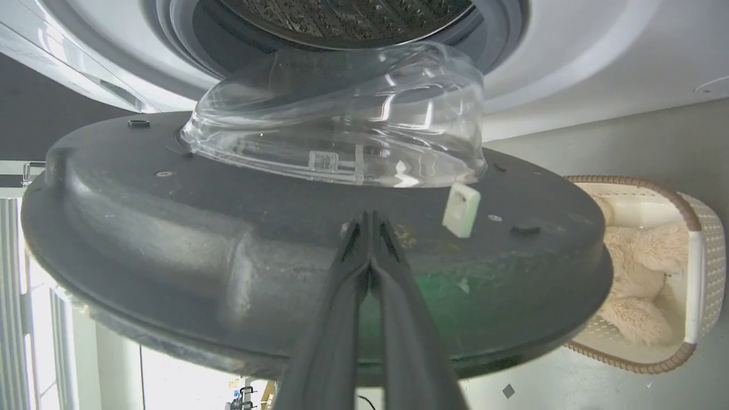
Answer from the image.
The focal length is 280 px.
How far apart are point column 207, row 81 and point column 82, row 45 in real space, point to point? Measure in millimetres. Just the number.

130

Depth-wise, point column 82, row 45 or point column 632, row 359: which comes first?

point column 82, row 45

Give me the range from the camera to point column 551, row 152. Measure in millimetres. Just the number.

575

Point column 515, row 127 or point column 668, row 27, farther from camera?

point column 515, row 127

Less than 100 millimeters between the lens and point column 207, row 81? Return a boolean.

false

